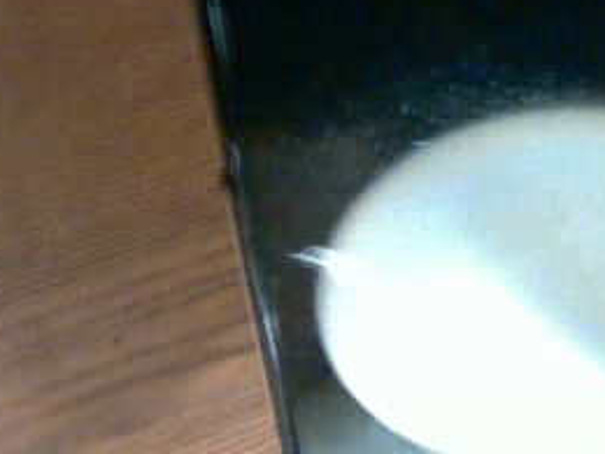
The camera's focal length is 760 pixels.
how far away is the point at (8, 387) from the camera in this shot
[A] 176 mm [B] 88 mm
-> A
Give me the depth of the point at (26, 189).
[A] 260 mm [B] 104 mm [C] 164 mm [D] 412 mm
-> C
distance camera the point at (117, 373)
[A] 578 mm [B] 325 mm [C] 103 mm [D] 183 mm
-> D
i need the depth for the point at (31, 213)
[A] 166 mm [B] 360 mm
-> A
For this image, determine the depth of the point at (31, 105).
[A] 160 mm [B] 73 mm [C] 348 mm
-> A
